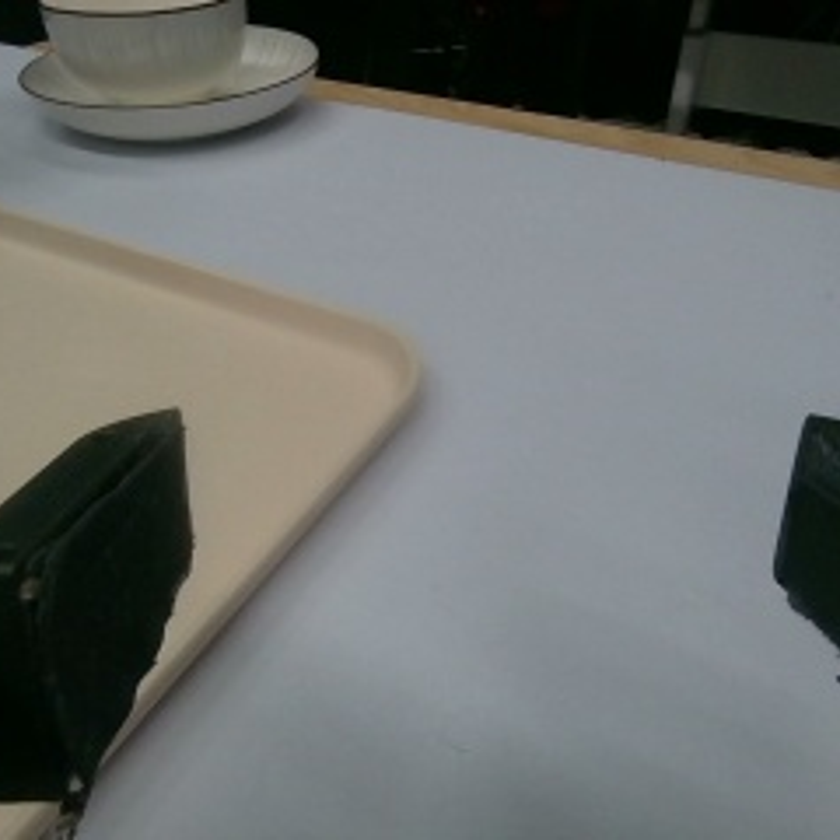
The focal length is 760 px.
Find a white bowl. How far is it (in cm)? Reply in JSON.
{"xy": [148, 50], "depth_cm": 40.4}
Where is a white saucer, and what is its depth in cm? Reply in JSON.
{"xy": [271, 75], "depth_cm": 46.1}
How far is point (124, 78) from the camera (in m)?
0.417
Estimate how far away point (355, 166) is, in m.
0.416
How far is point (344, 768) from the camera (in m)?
0.164
